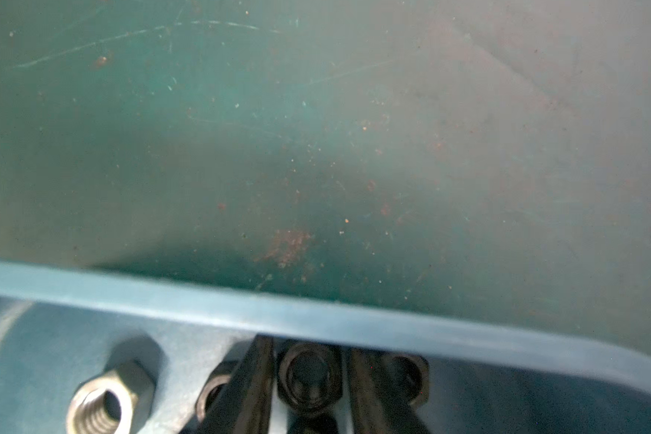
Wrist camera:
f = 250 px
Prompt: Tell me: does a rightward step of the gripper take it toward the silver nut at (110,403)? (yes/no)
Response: no

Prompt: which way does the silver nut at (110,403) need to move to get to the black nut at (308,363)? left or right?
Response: right

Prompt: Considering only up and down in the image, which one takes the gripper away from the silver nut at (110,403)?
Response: up

